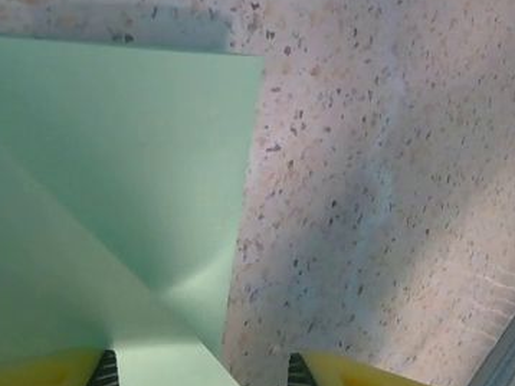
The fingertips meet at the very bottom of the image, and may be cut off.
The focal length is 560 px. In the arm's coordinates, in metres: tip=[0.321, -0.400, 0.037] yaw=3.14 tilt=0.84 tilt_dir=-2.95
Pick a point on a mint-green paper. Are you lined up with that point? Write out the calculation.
Mint-green paper: at (68, 186)
Spot straight below the gripper: (129, 330)
Error right in the picture ≈ -0.010 m
Error up in the picture ≈ 0.031 m
Picture right, in the arm's axes = (cos(yaw), sin(yaw)) = (cos(3.14), sin(3.14)) = (-1.000, 0.002)
Picture up, in the arm's axes = (-sin(yaw), cos(yaw)) = (-0.002, -1.000)
Move = error right × picture right + error up × picture up = -0.010 × (-1.000, 0.002) + 0.031 × (-0.002, -1.000) = (0.010, -0.031) m
Goal = tip + move = (0.321, -0.400) + (0.010, -0.031) = (0.331, -0.431) m
Length of the move = √(0.010² + (-0.031)²) = 0.033 m
Lined up (within 0.02 m)? 0.033 ≥ 0.02, so no
